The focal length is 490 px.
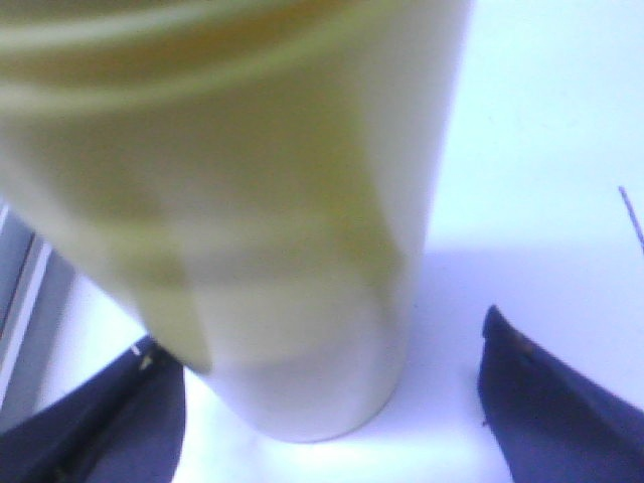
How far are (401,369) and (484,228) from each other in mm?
67

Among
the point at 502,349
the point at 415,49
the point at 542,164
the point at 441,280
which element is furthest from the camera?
the point at 542,164

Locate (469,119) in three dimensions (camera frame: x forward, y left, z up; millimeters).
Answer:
(222, -67, 49)

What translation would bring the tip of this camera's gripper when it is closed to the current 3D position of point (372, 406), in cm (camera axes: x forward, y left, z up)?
(2.9, -1.3, -2.0)

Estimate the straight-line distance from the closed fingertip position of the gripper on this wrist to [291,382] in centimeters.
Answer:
1.5

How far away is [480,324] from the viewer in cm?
17.1

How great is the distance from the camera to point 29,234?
6.82 inches

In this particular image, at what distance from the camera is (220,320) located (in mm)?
77

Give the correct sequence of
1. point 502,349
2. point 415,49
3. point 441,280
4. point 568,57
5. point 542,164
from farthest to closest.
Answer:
point 568,57 > point 542,164 > point 441,280 > point 502,349 > point 415,49

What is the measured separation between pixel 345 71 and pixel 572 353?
149 millimetres

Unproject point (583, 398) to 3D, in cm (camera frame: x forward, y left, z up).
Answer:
(8.0, -4.2, -2.7)

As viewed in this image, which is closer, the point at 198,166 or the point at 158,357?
the point at 198,166

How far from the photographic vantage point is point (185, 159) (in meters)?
0.049

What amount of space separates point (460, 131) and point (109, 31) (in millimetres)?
195

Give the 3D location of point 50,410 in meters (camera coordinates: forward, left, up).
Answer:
(0.081, 0.043, -0.029)

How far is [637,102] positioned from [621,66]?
0.077ft

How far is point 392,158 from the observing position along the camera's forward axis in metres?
0.070

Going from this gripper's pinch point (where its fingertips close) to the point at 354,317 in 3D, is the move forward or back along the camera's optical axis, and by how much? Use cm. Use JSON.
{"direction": "back", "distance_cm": 2.5}

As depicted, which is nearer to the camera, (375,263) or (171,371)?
(375,263)

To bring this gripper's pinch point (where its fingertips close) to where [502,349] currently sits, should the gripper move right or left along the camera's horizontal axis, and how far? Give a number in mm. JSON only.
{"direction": "right", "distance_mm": 34}

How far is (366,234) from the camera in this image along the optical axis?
7.3cm

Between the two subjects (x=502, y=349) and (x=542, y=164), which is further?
(x=542, y=164)

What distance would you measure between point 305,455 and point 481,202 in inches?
4.51

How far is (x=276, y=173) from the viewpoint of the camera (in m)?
0.054

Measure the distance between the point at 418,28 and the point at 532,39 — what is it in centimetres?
21.6

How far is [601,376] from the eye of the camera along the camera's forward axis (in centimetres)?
15.8

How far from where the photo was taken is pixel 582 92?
226 millimetres
